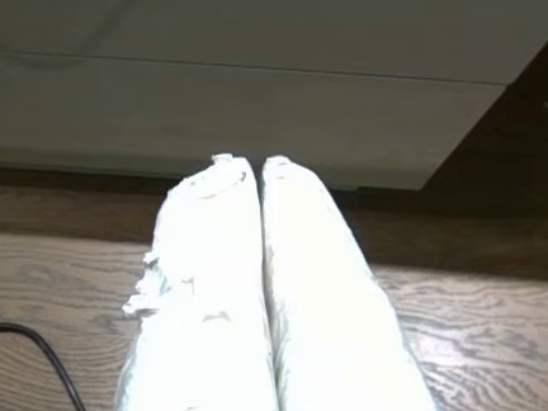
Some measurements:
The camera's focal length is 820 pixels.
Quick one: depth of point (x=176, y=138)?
about 75.7 cm
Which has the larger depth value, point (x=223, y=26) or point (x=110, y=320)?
point (x=110, y=320)
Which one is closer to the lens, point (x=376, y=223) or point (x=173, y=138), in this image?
point (x=173, y=138)
